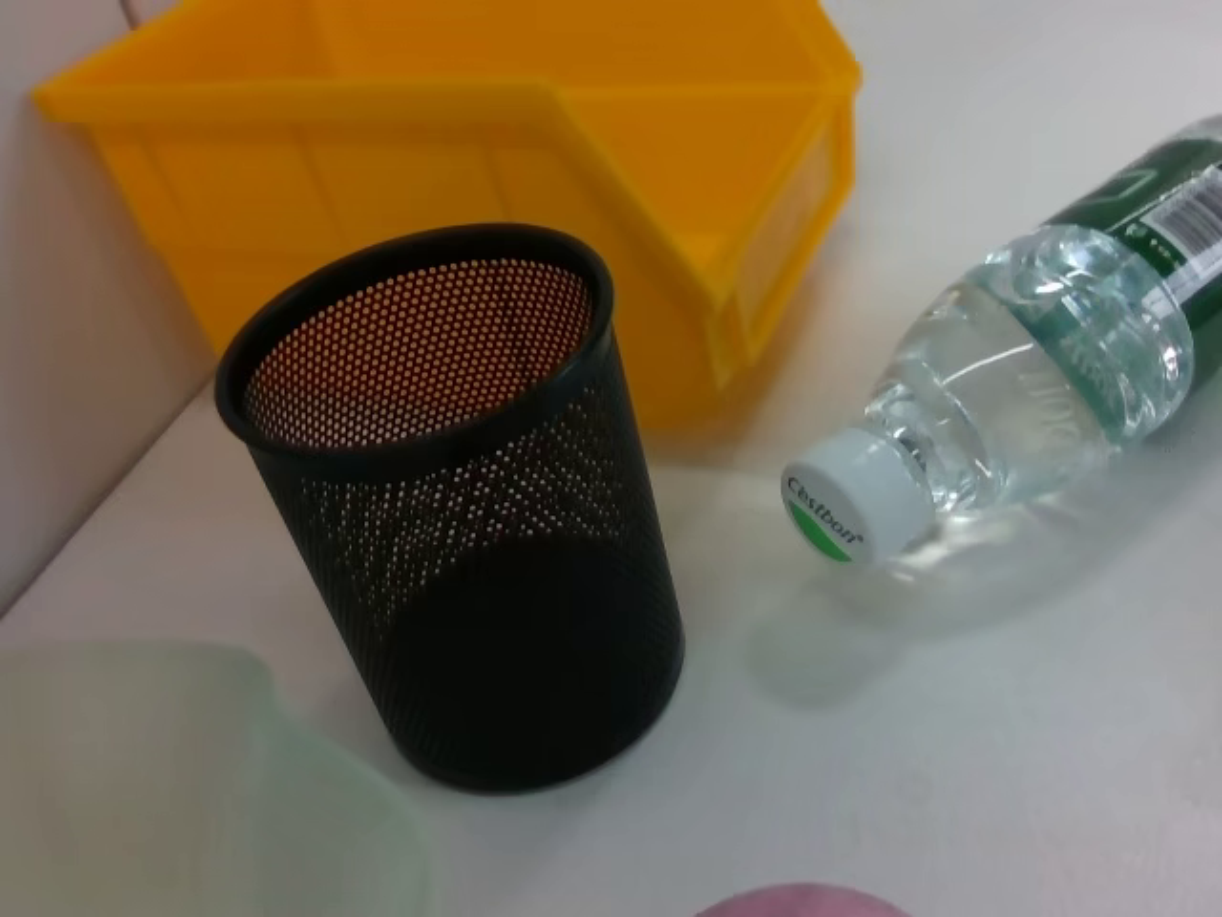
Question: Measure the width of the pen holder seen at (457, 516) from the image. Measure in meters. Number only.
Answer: 0.074

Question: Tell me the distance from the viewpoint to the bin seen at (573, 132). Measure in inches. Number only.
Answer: 11.2

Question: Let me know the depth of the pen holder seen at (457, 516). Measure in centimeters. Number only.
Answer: 21.9

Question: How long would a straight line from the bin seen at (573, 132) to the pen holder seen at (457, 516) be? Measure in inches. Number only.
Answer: 4.4

